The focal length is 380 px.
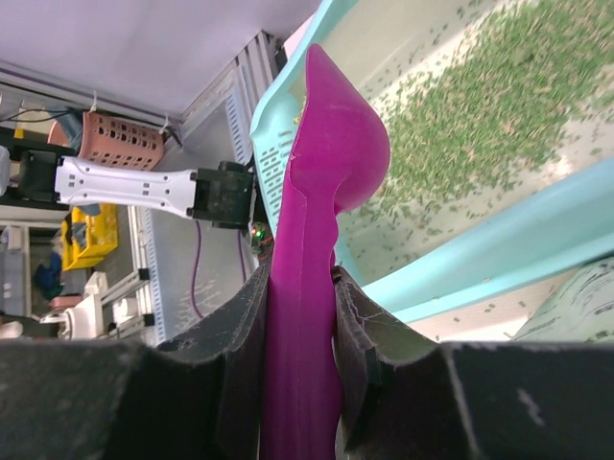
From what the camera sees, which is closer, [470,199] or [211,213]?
[470,199]

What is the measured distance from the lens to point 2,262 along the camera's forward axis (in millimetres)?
3002

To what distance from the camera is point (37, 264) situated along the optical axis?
332.7cm

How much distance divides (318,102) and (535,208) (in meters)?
0.149

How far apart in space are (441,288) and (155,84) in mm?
662

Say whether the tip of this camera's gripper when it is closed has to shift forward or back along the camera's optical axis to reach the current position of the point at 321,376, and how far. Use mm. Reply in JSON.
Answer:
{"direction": "back", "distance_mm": 48}

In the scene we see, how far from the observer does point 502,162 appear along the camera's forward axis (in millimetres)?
373

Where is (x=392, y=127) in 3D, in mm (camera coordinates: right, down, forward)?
(106, -128, 461)

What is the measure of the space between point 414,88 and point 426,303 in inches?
10.49

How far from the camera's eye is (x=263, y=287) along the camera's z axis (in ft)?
0.388

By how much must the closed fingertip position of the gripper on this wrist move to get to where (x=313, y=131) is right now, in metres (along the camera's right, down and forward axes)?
(0.004, -0.057, 0.003)

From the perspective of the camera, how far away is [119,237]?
3.055 meters

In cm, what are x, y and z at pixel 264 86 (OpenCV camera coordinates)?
(-7.2, -24.7, 63.6)

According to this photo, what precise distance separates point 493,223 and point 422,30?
306 mm

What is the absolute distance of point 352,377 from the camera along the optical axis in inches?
3.11

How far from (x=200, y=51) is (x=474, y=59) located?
0.475m

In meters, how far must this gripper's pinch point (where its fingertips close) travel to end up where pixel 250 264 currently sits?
0.494

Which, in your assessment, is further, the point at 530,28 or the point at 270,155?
the point at 270,155

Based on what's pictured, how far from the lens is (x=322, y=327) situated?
0.361 ft

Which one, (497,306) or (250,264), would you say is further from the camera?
(250,264)

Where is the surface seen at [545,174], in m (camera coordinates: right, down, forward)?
(0.224, -0.053, 0.349)

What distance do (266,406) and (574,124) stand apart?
372 mm

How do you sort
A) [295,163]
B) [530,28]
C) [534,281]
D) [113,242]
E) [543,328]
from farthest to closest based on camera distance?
[113,242] → [530,28] → [534,281] → [543,328] → [295,163]

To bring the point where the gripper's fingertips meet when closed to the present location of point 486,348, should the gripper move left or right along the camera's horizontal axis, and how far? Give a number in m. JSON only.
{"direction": "right", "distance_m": 0.018}

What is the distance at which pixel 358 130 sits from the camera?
157 millimetres

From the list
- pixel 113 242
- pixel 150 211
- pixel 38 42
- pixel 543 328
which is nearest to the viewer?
pixel 543 328

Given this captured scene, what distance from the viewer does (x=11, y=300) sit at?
297.5 cm
